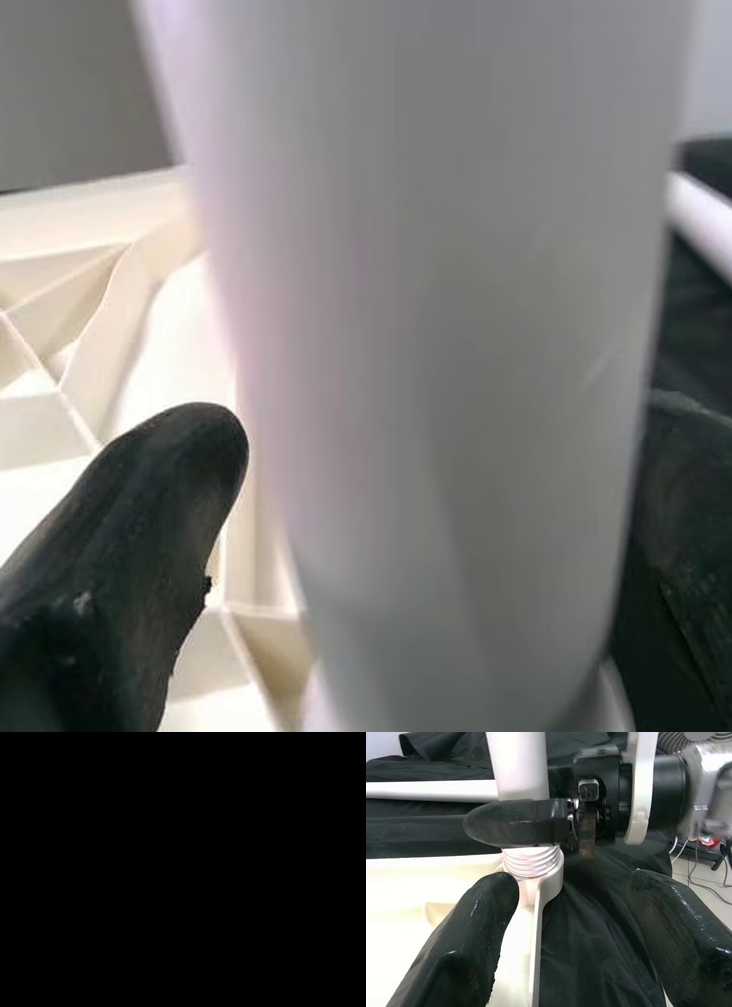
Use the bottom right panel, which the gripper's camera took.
Range to point 515,801? Answer: about 133 mm
depth from camera for the corner socket at 549,886 Answer: about 192 mm
Which is farther away in this picture, point 493,838 or point 371,768? Answer: point 371,768
